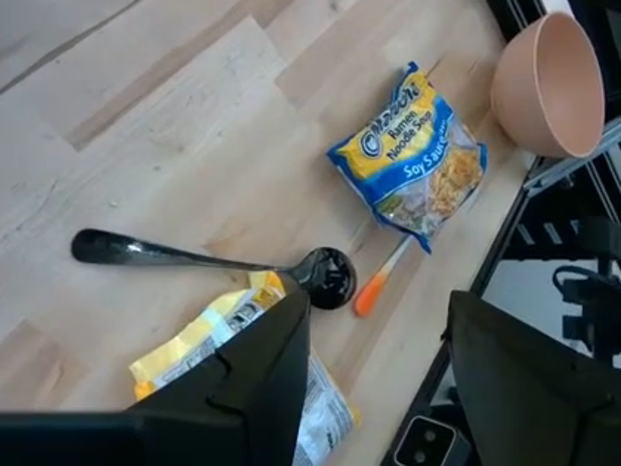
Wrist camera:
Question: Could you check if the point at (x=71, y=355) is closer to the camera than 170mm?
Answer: no

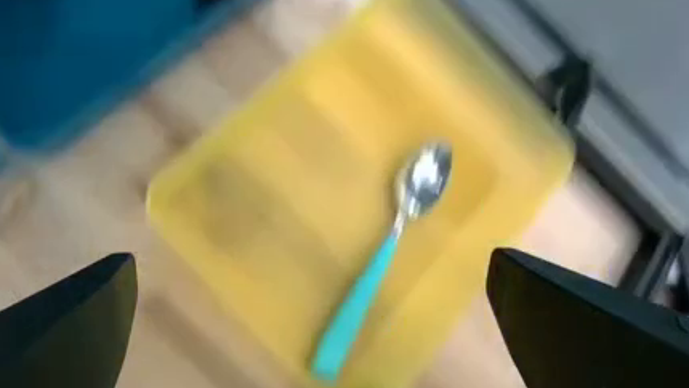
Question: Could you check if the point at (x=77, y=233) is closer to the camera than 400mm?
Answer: yes

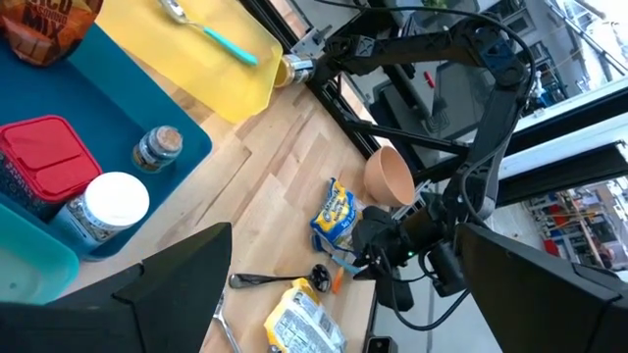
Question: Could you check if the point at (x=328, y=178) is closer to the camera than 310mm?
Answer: no

